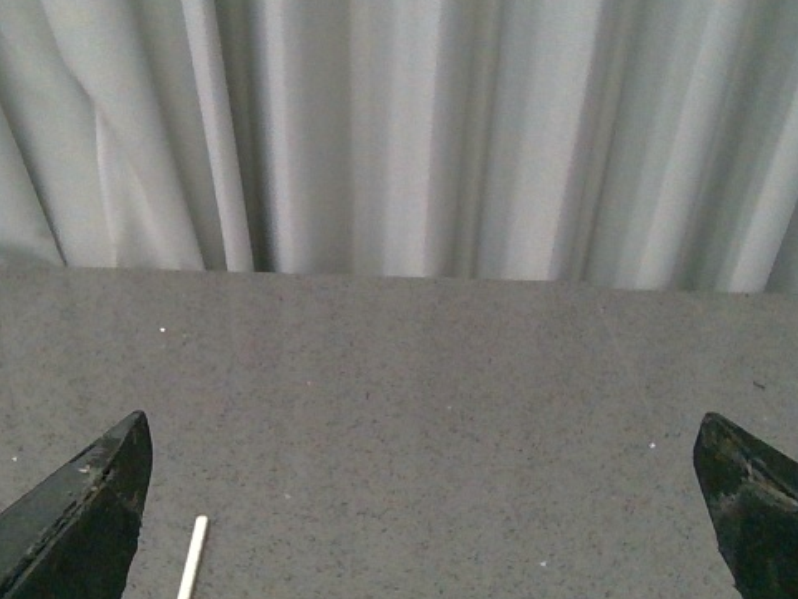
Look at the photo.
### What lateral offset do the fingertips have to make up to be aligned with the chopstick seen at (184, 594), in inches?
Left: 4 inches.

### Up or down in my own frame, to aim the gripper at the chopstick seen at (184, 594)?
Down.

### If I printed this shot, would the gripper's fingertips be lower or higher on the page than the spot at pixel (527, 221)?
Lower.

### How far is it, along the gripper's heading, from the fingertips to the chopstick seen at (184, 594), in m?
0.16 metres.

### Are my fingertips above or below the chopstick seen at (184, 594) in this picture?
Above.

